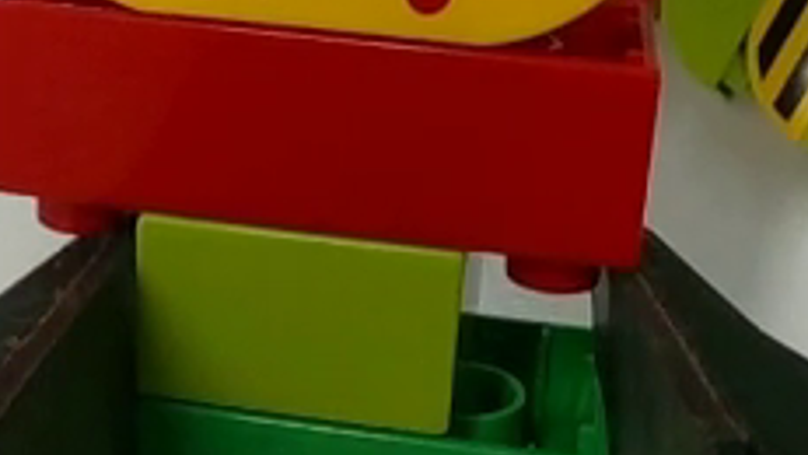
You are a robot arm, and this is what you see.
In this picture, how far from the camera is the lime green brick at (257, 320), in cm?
13.3 centimeters

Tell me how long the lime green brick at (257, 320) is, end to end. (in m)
0.031 meters

